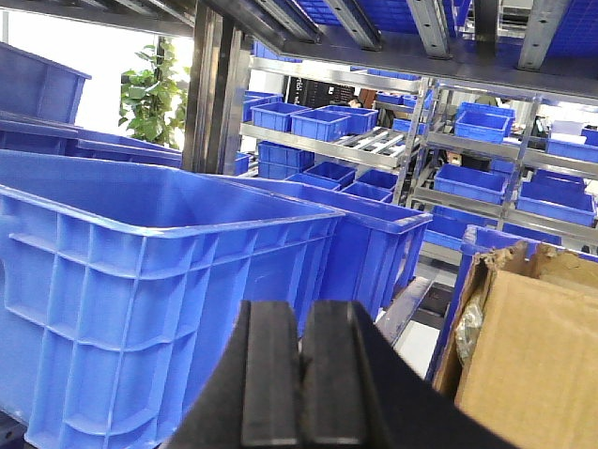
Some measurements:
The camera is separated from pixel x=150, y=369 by 12.6in.
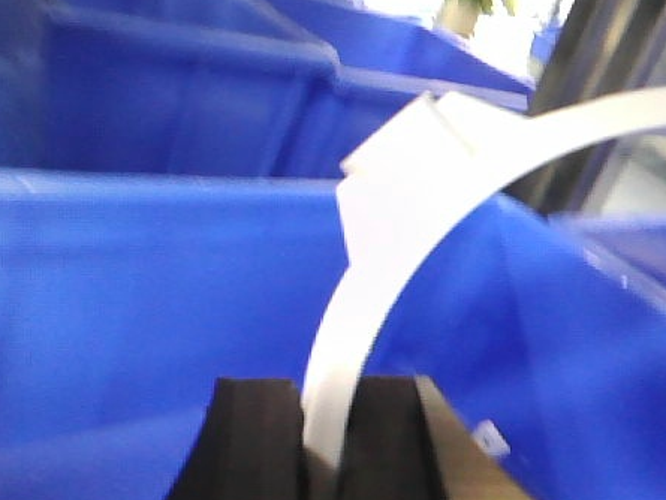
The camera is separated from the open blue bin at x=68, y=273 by 13.0in.
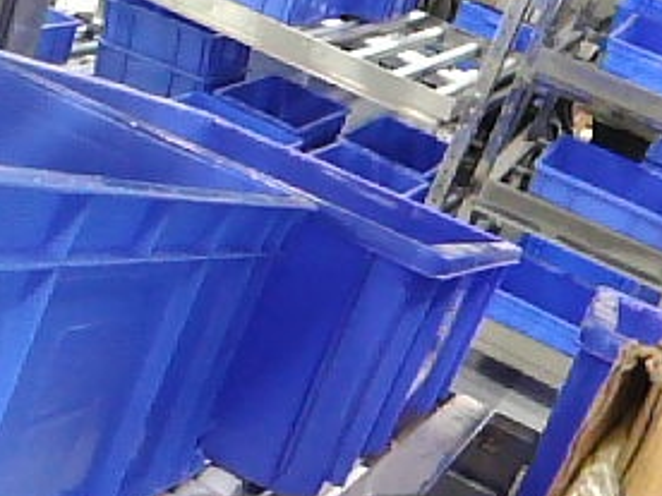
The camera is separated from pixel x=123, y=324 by 18.4in.
